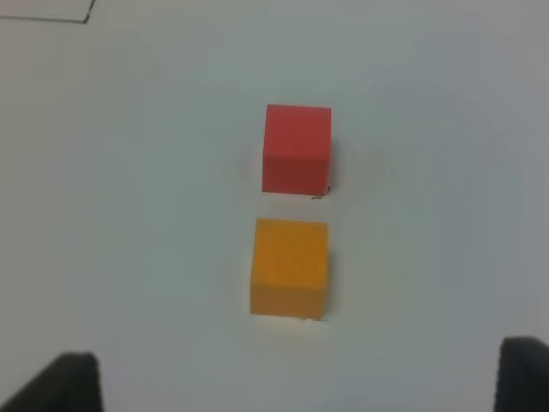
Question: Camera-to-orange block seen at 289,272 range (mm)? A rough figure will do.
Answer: Around 364 mm.

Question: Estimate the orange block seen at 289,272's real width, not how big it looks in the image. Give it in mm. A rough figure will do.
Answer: Best guess: 40 mm.

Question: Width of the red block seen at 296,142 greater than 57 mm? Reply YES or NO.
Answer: NO

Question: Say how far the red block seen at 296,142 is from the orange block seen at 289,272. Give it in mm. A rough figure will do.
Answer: approx 89 mm

